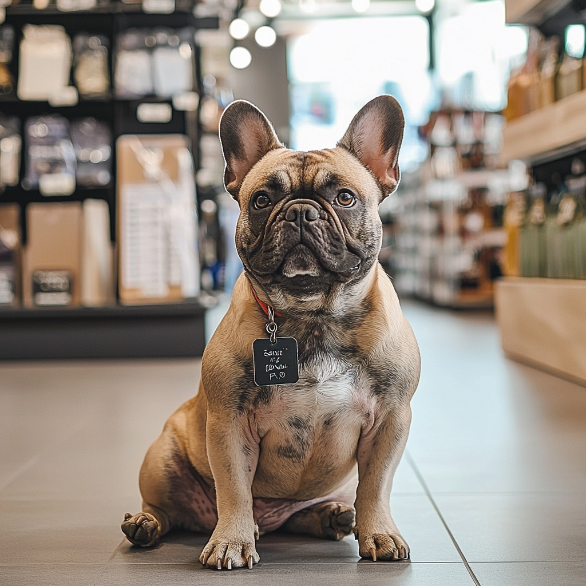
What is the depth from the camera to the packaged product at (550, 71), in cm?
411.3
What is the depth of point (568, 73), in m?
3.867
